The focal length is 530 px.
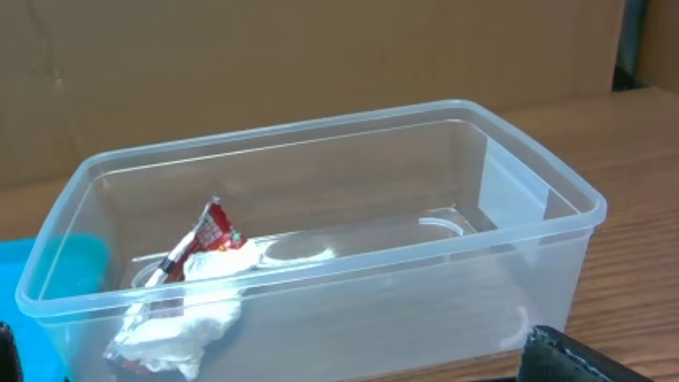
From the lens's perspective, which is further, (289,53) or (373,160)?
(289,53)

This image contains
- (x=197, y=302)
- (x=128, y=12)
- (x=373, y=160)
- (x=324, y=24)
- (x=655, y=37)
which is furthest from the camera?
(x=655, y=37)

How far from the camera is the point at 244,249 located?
380mm

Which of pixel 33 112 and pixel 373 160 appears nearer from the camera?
pixel 373 160

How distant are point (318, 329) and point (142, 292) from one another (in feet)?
0.314

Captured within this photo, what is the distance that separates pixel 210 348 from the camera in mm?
278

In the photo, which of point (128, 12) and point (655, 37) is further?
point (655, 37)

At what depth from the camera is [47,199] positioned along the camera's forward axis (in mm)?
544

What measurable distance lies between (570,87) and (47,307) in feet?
2.099

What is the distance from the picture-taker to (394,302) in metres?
0.287

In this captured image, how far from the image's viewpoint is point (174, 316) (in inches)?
10.14

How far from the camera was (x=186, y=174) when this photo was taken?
1.337 feet

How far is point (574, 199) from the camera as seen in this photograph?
1.011ft

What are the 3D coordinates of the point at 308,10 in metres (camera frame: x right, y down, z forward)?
(-0.034, -0.197, 0.562)

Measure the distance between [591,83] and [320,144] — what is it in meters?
0.428

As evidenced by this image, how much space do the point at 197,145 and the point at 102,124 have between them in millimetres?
236

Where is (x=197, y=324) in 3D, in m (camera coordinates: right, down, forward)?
(-0.073, 0.069, 0.266)

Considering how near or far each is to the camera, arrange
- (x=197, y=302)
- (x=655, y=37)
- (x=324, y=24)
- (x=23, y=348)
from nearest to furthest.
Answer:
(x=197, y=302)
(x=23, y=348)
(x=324, y=24)
(x=655, y=37)

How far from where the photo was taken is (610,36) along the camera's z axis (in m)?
0.661

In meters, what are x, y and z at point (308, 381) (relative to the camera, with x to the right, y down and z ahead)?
(-0.019, 0.110, 0.311)

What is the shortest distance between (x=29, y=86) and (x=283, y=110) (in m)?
0.286

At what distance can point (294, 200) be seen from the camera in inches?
17.43

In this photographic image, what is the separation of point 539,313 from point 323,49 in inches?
14.79
